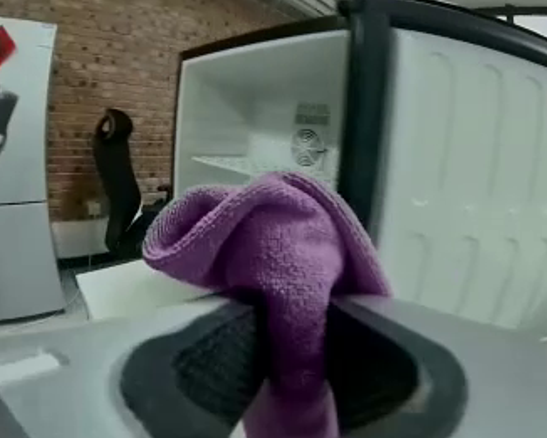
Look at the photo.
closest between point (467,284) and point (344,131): Point (344,131).
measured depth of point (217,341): 7.7 cm.
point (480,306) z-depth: 24.5 cm.
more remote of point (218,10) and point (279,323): Point (218,10).
